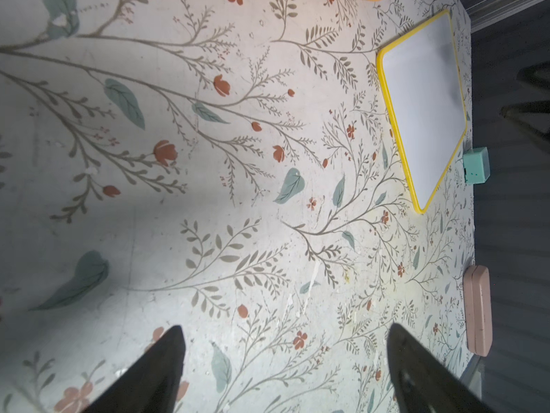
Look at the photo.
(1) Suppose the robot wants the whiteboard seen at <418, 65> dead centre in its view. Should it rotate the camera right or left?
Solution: Right.
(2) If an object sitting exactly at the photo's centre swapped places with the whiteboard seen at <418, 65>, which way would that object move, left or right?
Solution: Right.
